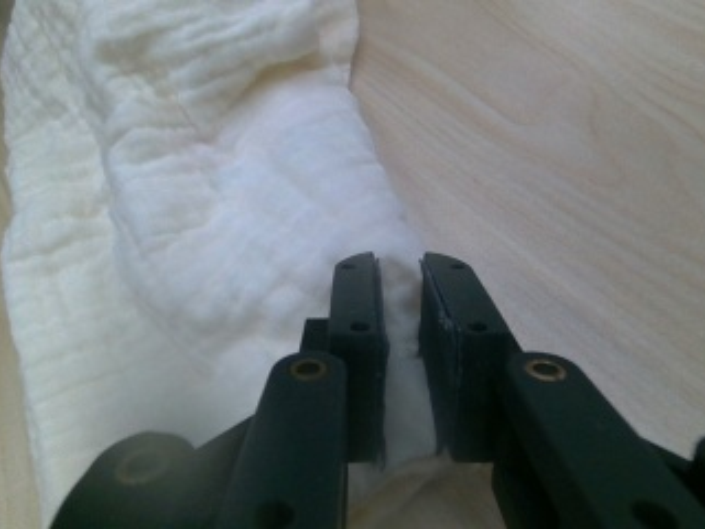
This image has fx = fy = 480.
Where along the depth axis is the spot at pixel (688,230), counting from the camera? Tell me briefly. About 11.8cm.
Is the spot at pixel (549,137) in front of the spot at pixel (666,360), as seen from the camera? no
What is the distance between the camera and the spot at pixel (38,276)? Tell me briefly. Somewhere near 13.9cm.
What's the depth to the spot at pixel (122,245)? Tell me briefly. Close to 13.5cm.
